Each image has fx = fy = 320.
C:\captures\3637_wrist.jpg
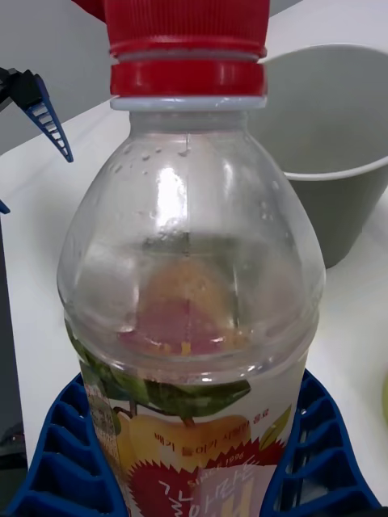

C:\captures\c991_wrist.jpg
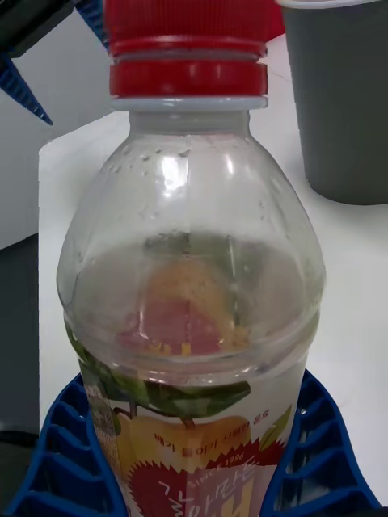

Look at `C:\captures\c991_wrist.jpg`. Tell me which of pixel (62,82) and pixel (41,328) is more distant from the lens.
Pixel (62,82).
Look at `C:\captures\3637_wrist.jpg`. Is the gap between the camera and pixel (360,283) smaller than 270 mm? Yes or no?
No.
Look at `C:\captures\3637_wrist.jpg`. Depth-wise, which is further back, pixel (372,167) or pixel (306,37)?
Pixel (306,37).
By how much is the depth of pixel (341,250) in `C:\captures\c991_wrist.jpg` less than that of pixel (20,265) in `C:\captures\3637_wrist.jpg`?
225 mm.
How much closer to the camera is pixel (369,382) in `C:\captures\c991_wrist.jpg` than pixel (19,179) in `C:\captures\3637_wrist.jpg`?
455 mm.
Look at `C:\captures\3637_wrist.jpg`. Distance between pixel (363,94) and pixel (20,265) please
Roughly 604 mm.
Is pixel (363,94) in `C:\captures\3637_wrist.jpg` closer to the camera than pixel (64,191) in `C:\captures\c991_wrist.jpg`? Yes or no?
Yes.
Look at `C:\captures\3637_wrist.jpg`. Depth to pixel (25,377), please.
Roughly 478 mm.
